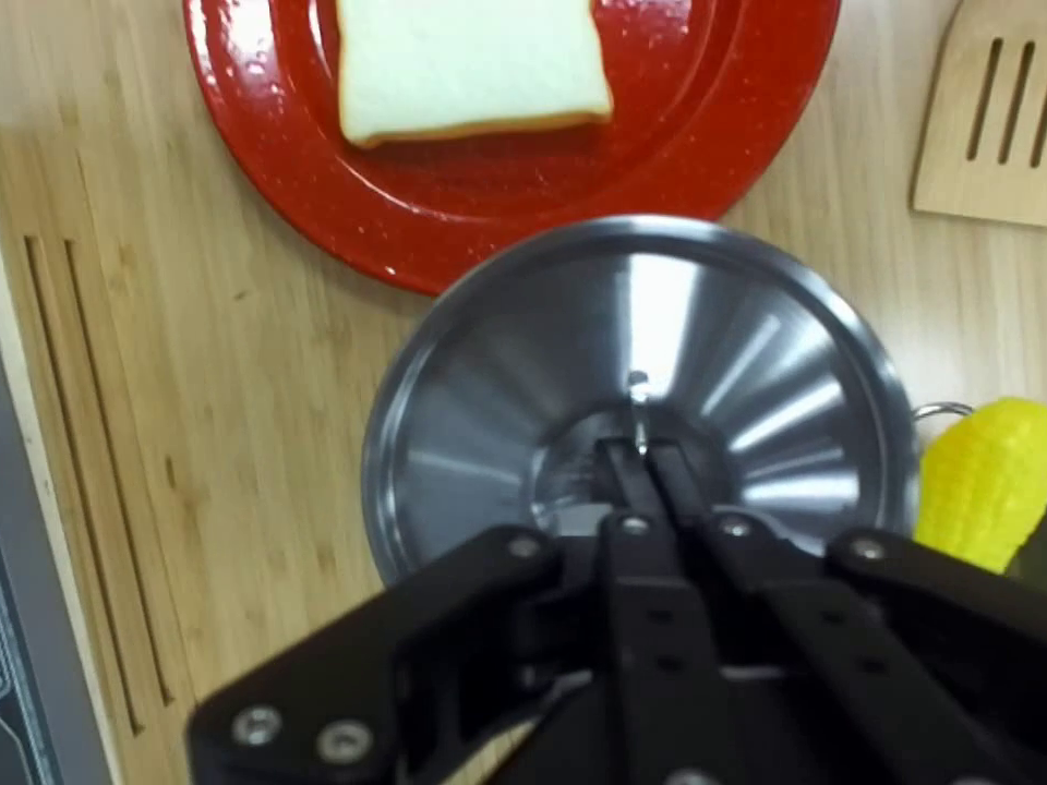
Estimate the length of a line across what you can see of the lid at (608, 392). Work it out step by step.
True size ≈ 11.1 cm
Edges: (373, 410), (895, 372)
Apparent size = sqrt((895 - 373)^2 + (410 - 372)^2) = 523 px
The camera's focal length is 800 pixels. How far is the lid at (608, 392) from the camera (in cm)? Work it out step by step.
Depth = focal length * true size / apparent size = 800 * 11.1 / 523 = 17.0 cm
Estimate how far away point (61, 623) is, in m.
0.32
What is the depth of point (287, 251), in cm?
36.0
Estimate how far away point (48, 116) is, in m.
0.36
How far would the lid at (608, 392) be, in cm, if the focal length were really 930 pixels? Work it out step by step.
Depth = focal length * true size / apparent size = 930 * 11.1 / 523 = 19.7 cm
